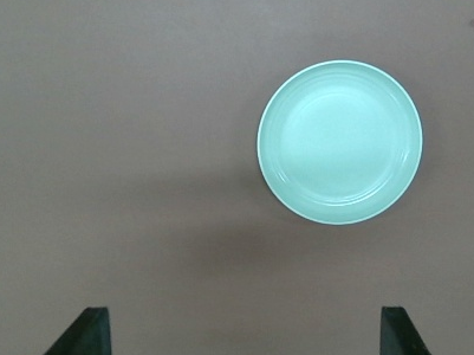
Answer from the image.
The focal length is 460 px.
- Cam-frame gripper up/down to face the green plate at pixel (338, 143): up
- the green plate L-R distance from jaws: right 3.4 inches
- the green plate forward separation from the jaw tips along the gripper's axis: 16.0 inches
